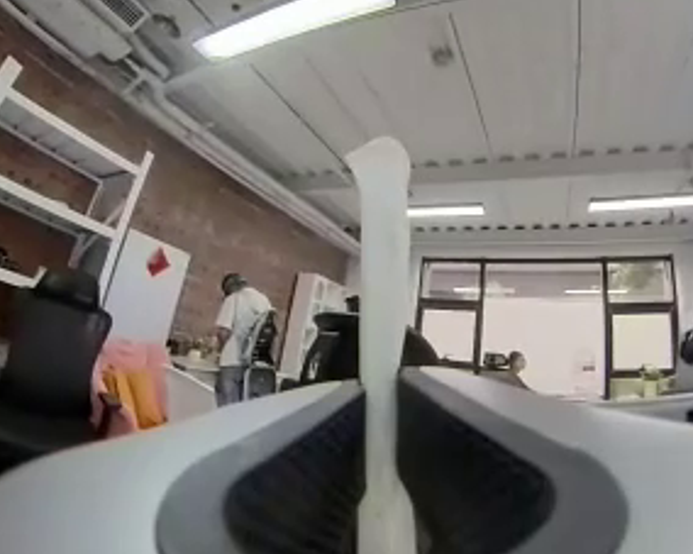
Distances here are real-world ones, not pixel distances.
The distance of the point at [652, 269] from the point at [106, 306] is about 4.92 metres.
The point at [137, 64] is at a depth of 1.88 metres.
Between the point at [142, 125] and the point at [247, 220], the more distant from the lens is the point at [247, 220].
The distance between the camera and the point at [301, 181] comes out to 3.59 metres.
The z-distance from the camera to the point at [106, 306] is 1.80 metres.
